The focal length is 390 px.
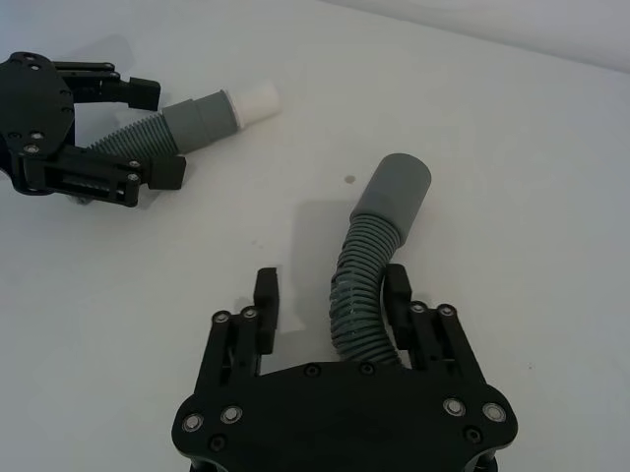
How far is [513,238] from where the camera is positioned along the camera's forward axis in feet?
0.729

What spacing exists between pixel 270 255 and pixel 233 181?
2.40 inches

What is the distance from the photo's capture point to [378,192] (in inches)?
7.21

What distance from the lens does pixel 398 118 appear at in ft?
0.907

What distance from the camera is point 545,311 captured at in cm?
20.0

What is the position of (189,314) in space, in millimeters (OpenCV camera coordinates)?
(-66, 40, 199)

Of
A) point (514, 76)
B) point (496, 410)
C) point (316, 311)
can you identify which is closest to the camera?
point (496, 410)

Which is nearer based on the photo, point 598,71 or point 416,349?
point 416,349

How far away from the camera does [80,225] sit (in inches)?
9.10

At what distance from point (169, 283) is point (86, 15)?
0.997 ft

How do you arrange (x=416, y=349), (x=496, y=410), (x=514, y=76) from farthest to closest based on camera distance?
1. (x=514, y=76)
2. (x=416, y=349)
3. (x=496, y=410)

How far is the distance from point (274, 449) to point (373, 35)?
335 mm

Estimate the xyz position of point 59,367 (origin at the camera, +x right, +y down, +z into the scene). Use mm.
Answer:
(-125, 64, 186)

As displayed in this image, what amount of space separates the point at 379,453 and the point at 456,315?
73mm

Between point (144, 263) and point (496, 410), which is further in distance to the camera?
point (144, 263)

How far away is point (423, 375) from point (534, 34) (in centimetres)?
33.2

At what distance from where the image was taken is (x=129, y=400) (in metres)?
0.177

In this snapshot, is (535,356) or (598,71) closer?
(535,356)

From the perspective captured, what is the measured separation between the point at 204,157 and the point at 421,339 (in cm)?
18.7

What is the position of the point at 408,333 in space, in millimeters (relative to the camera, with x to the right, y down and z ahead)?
(36, 38, 151)

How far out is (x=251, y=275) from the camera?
0.210 meters

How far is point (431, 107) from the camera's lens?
28.1 centimetres

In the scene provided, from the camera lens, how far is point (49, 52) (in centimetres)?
32.2
